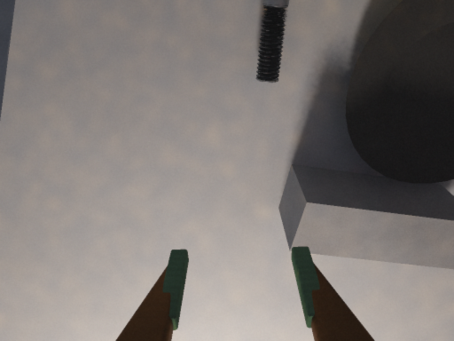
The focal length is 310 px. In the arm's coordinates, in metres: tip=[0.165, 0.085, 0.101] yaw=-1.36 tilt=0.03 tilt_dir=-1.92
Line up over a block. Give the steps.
Block: pixel (368, 217)
Going straight down, the gripper lands at: (231, 132)
Error right in the image ≈ 0.093 m
Error up in the image ≈ -0.045 m
Image right, in the arm's axes = (cos(yaw), sin(yaw)) = (cos(-1.36), sin(-1.36)) = (0.209, -0.978)
Image up, in the arm's axes = (-sin(yaw), cos(yaw)) = (0.978, 0.209)
Move = error right * image right + error up * image up = 0.093 * (0.209, -0.978) + (-0.045) * (0.978, 0.209) = (-0.025, -0.100) m
Goal = tip + move = (0.165, 0.085) + (-0.025, -0.100) = (0.140, -0.015) m
Distance to move = sqrt((-0.025)^2 + (-0.100)^2) = 0.103 m
Already lined up (within 0.02 m)? 0.103 >= 0.02, so no
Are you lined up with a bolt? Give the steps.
Bolt: pixel (271, 40)
Going straight down, the gripper lands at: (231, 132)
Error right in the image ≈ 0.027 m
Error up in the image ≈ 0.068 m
Image right, in the arm's axes = (cos(yaw), sin(yaw)) = (cos(-1.36), sin(-1.36)) = (0.209, -0.978)
Image up, in the arm's axes = (-sin(yaw), cos(yaw)) = (0.978, 0.209)
Move = error right * image right + error up * image up = 0.027 * (0.209, -0.978) + 0.068 * (0.978, 0.209) = (0.072, -0.012) m
Goal = tip + move = (0.165, 0.085) + (0.072, -0.012) = (0.237, 0.073) m
Distance to move = sqrt(0.072^2 + (-0.012)^2) = 0.073 m
Lined up (within 0.02 m)? 0.073 >= 0.02, so no
